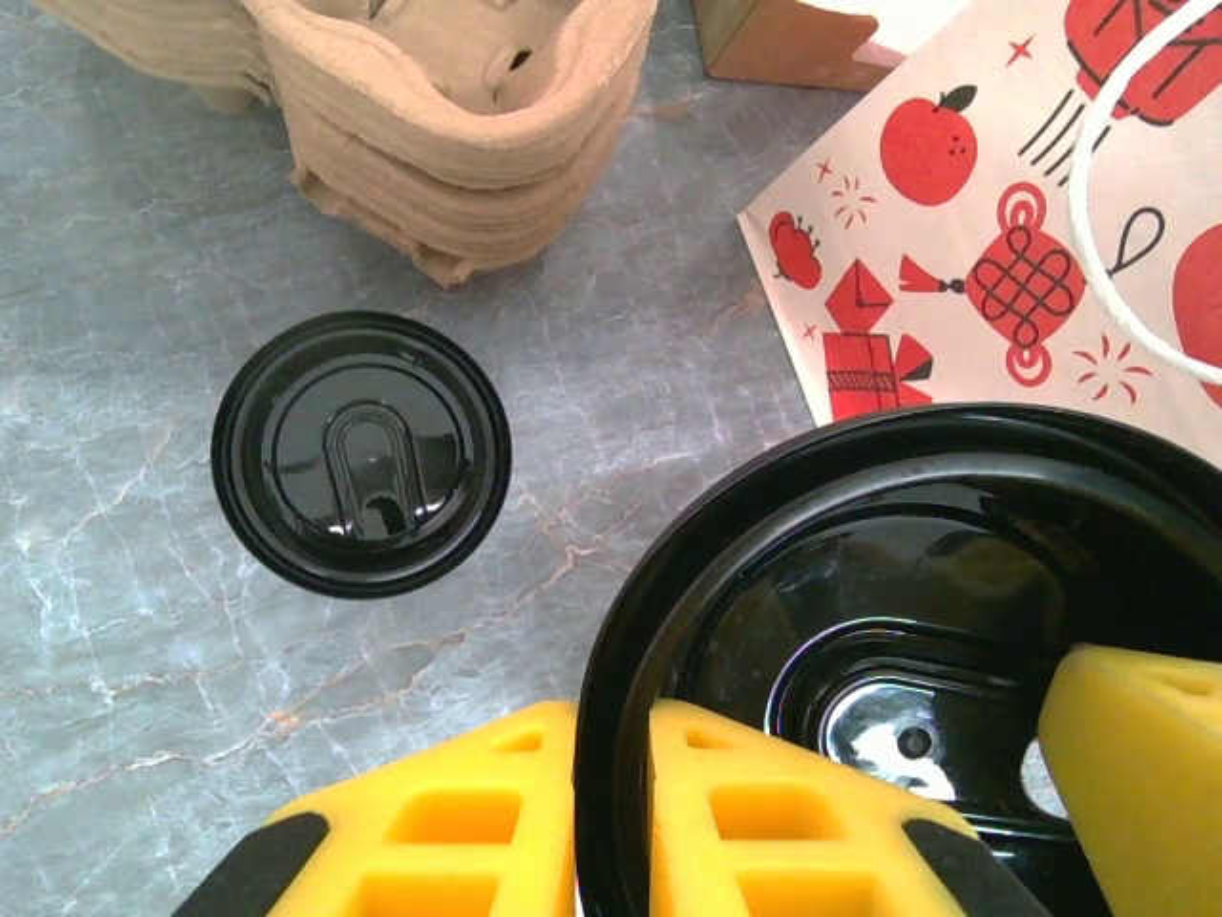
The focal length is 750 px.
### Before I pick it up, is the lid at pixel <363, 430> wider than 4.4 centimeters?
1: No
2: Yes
2

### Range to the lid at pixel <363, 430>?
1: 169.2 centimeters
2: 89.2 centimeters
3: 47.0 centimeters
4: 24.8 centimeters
4

